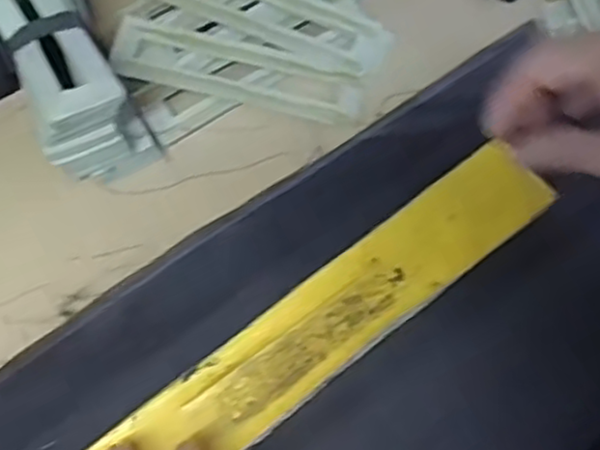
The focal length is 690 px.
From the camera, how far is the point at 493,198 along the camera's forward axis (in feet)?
1.176

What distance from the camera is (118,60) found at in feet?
1.426

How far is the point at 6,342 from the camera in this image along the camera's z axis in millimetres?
387

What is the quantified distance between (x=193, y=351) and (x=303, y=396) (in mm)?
74

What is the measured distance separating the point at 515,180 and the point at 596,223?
0.047 m

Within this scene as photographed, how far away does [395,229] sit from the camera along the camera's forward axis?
35.8 centimetres

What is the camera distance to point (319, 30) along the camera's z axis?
0.451 meters

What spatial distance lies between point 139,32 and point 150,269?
16.1 centimetres

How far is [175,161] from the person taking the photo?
1.392 feet

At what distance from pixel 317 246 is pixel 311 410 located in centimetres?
10.2

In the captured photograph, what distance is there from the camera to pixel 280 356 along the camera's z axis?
0.337 meters

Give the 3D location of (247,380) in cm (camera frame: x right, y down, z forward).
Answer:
(-2.5, 7.6, 33.4)

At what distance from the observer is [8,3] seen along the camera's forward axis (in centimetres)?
40.7

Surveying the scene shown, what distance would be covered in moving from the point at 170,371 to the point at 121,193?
117mm

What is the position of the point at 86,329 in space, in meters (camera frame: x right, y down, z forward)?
(-0.112, 0.055, 0.359)

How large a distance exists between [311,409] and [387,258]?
8.6cm

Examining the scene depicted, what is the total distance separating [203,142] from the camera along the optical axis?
1.402 feet

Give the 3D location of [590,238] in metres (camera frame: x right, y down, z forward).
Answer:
(0.150, 0.007, 0.352)
